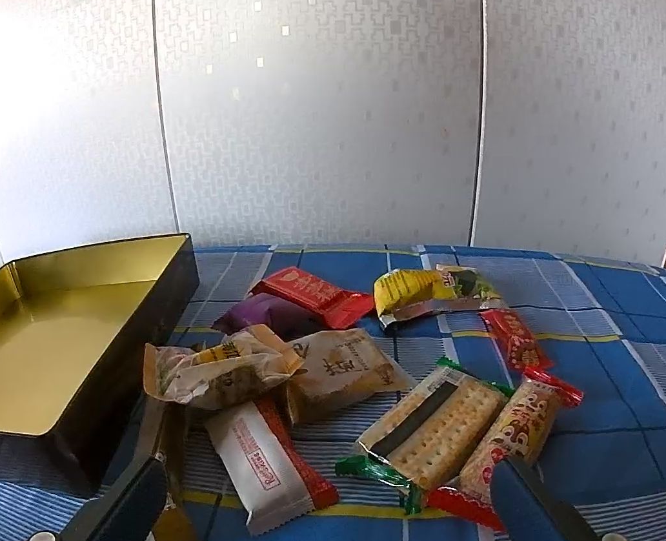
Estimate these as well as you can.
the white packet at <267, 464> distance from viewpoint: 17.3 cm
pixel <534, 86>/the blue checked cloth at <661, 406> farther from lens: pixel <534, 86>
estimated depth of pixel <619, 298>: 35.5 cm
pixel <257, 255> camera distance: 45.2 cm
